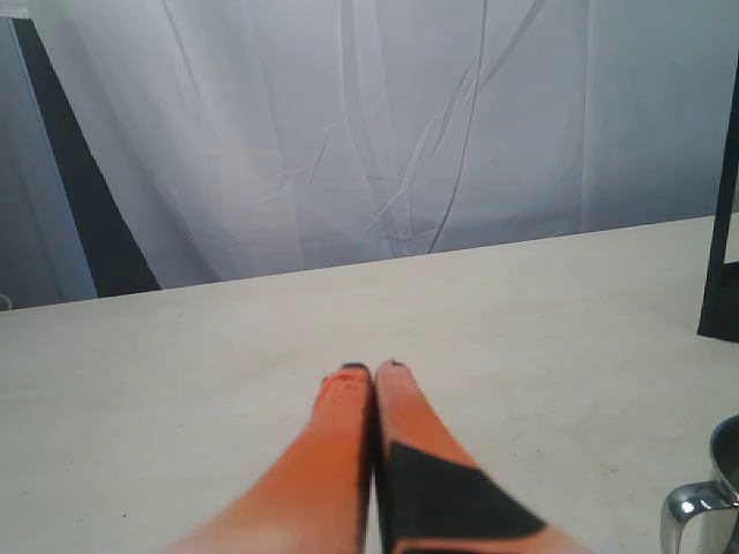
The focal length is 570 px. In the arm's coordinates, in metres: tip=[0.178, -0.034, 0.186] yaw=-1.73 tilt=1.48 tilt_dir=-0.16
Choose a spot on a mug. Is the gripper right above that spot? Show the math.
Mug: at (707, 502)
Where the gripper would land: below the picture
Gap right in the picture ≈ 0.140 m
Gap up in the picture ≈ 0.083 m
Picture right, in the arm's axes = (cos(yaw), sin(yaw)) = (cos(-1.73), sin(-1.73)) = (-0.159, -0.987)
Picture up, in the arm's axes = (-sin(yaw), cos(yaw)) = (0.987, -0.159)
Move = gap right × picture right + gap up × picture up = 0.140 × (-0.159, -0.987) + 0.083 × (0.987, -0.159) = (0.060, -0.151) m
New position = tip + move = (0.178, -0.034) + (0.060, -0.151) = (0.238, -0.185) m
Length of the move = √(0.060² + (-0.151)²) = 0.162 m
Lined up (within 0.02 m)? 0.162 ≥ 0.02, so no
